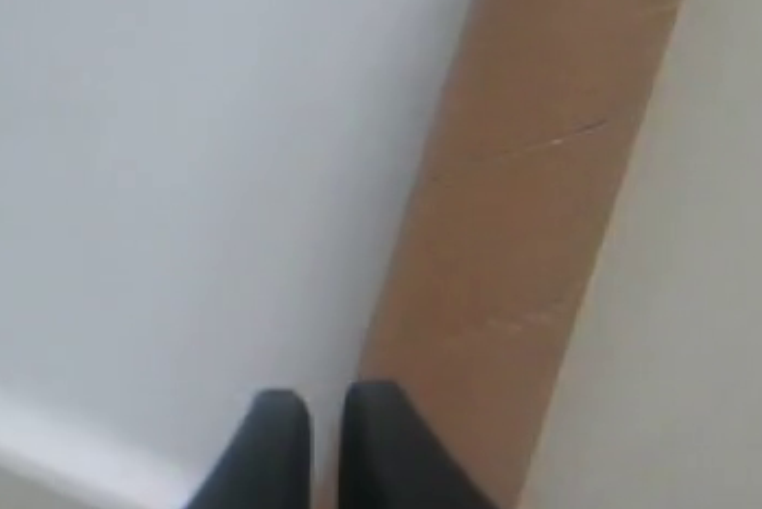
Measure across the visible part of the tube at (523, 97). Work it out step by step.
True size: about 4.3 cm
Opposite edges: (451, 75), (636, 133)
Apparent size = sqrt((636 - 451)^2 + (133 - 75)^2) = 194 px
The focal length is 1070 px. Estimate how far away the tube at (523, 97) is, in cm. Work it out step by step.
Depth = focal length * true size / apparent size = 1070 * 4.3 / 194 = 23.7 cm
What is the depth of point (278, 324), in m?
0.307
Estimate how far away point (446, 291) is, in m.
0.244
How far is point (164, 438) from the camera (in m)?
0.317
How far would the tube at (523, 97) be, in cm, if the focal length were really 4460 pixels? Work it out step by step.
Depth = focal length * true size / apparent size = 4460 * 4.3 / 194 = 98.9 cm
